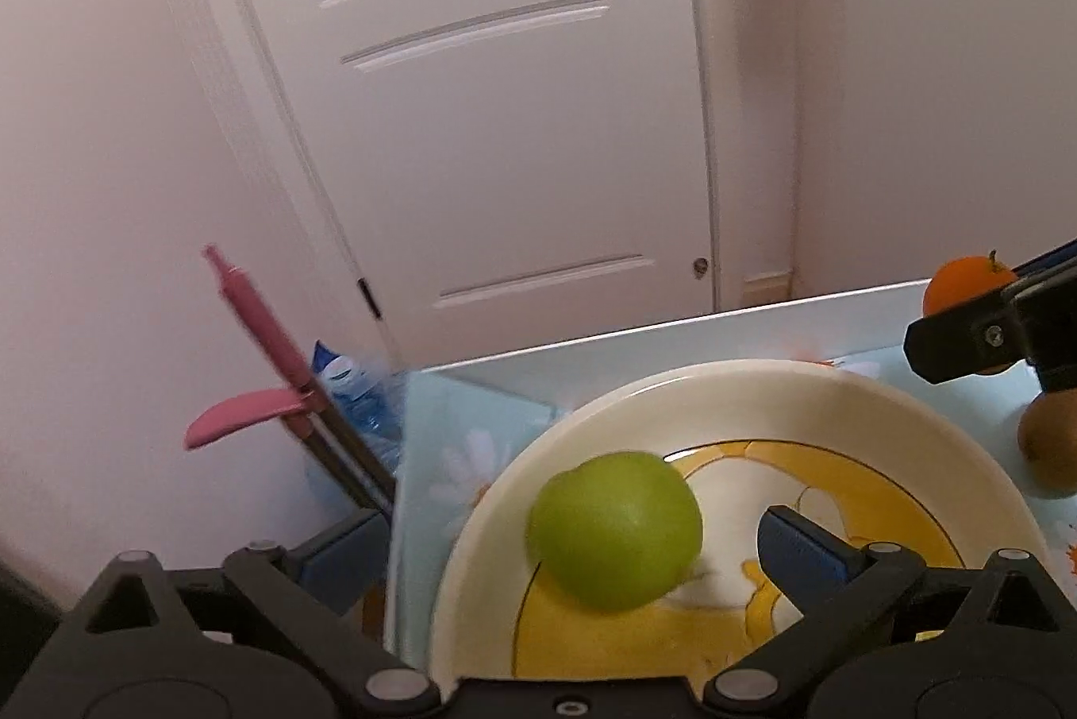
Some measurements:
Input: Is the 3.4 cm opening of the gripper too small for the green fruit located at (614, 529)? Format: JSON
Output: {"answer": true}
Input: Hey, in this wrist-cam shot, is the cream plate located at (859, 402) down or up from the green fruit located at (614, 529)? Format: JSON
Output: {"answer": "up"}
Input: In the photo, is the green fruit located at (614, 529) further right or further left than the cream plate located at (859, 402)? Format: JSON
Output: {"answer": "left"}
